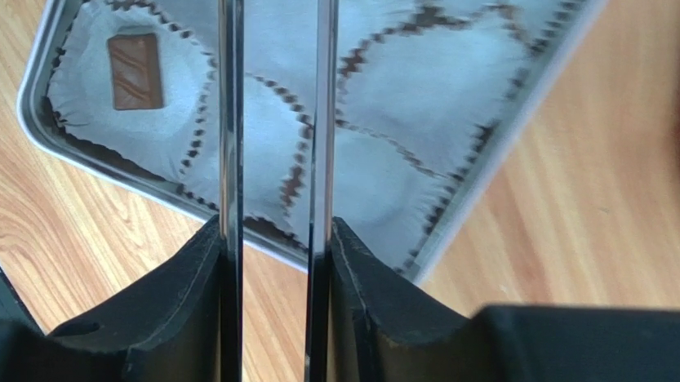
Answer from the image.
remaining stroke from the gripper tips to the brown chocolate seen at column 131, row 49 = 4.2 inches
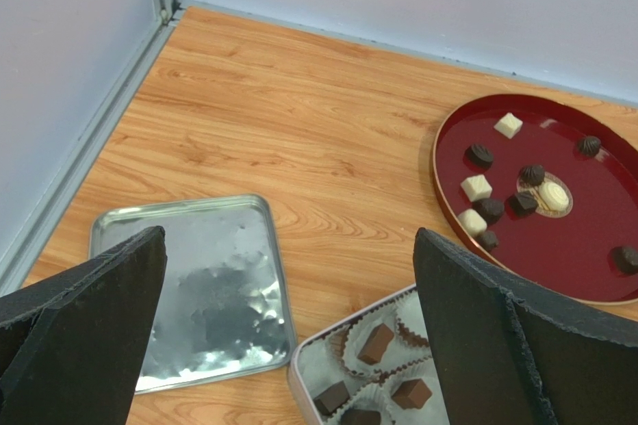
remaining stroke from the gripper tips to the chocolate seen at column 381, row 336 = 2.9 inches
